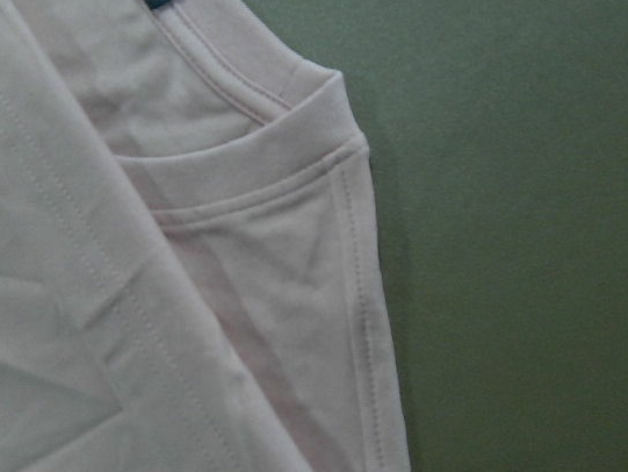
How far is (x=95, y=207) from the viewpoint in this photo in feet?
0.529

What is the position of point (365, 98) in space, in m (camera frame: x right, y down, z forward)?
(0.015, -0.041, 0.158)

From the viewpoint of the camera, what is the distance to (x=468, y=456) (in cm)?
15.0

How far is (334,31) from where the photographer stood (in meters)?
0.160

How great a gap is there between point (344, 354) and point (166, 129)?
0.085m

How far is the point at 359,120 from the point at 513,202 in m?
0.050

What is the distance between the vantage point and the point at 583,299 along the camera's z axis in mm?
150

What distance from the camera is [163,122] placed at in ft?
0.533

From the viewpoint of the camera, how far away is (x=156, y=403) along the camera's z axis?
6.18 inches

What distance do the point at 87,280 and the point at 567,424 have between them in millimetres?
143

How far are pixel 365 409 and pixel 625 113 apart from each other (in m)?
0.112

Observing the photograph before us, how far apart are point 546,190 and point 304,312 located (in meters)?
0.077

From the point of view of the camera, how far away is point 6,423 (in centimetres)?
16.1

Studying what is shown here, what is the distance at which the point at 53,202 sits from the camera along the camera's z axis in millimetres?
163

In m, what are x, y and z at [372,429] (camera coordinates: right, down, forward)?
(0.016, 0.054, 0.152)

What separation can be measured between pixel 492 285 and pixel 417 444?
0.049 m

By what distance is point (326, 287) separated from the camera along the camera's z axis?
0.508ft

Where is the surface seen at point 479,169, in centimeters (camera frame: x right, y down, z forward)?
(4.8, -1.9, 15.4)
